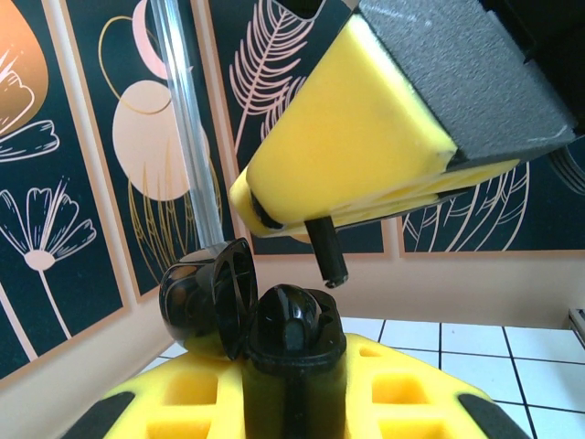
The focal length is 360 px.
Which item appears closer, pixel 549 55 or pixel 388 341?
pixel 549 55

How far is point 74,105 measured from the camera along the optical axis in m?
0.594

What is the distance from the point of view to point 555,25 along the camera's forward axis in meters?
0.088

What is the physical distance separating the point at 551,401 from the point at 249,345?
0.546 metres

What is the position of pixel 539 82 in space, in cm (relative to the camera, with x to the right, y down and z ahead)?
(5.9, -3.3, 8.4)

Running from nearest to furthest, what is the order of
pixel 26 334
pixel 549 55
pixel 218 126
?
1. pixel 549 55
2. pixel 26 334
3. pixel 218 126

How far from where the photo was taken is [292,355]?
62 mm

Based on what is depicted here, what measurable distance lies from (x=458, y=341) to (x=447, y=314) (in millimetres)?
132

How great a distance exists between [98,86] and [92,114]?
0.182ft

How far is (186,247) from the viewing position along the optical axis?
0.834 metres

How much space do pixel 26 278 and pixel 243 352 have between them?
0.582 m

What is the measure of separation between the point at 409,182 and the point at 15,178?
60.4cm

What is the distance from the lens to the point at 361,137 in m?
0.068

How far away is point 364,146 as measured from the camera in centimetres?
6.8

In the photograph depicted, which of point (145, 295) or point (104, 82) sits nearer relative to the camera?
point (104, 82)

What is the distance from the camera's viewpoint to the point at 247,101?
30.60 inches

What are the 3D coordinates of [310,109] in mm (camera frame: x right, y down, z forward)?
(4, -22, 70)

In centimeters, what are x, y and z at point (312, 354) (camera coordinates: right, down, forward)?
(0.4, 2.3, 6.2)

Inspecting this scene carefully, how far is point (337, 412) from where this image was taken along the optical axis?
0.204 ft

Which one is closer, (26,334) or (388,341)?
(26,334)

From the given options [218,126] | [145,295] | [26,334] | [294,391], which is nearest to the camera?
[294,391]

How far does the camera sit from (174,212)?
798mm

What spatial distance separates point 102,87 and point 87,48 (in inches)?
2.53
